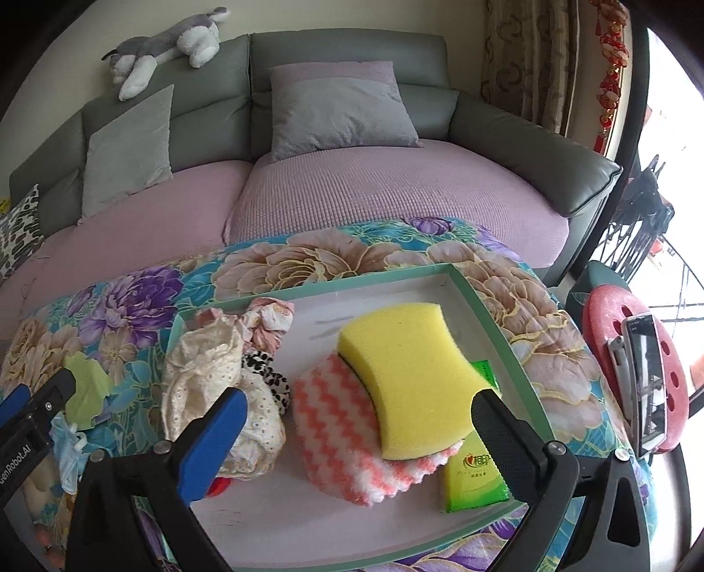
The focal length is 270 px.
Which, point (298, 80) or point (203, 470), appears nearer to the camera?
point (203, 470)

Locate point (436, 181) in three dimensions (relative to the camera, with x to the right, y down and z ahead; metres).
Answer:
(0.158, -0.256, 0.478)

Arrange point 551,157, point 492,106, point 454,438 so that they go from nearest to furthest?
point 454,438 → point 551,157 → point 492,106

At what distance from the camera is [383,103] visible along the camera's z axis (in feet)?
1.920

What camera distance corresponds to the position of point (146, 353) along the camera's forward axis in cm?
22.7

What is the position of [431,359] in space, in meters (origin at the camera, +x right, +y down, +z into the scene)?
(0.045, 0.029, 0.156)

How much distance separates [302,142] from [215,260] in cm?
43.6

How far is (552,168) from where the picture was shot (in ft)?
1.655

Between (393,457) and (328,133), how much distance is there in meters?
0.693

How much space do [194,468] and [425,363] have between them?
0.130 m

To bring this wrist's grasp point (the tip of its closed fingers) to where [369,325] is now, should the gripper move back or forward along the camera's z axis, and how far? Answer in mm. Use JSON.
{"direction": "forward", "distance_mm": 43}

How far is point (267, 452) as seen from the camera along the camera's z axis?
0.143 meters

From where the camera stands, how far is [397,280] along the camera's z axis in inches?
10.41

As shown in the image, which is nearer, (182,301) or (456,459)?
(456,459)

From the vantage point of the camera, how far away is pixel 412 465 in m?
0.137

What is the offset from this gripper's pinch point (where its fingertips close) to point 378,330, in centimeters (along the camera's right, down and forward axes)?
(1.3, -2.4, 4.1)

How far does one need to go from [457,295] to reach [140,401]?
1.112ft

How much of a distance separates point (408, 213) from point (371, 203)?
0.213ft

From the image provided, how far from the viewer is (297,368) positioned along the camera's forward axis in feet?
0.726

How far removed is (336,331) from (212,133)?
83.2cm

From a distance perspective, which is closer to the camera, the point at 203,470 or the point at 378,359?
the point at 203,470

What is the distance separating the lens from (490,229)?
0.456 metres

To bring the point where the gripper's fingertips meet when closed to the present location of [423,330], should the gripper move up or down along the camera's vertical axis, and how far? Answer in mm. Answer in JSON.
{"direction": "up", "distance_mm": 24}

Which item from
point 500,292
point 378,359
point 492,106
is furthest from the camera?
point 492,106

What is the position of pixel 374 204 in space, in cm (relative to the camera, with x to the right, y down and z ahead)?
(2.9, -17.6, 42.5)

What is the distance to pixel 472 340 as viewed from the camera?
0.767 feet

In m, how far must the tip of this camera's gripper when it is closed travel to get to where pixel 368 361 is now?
0.028
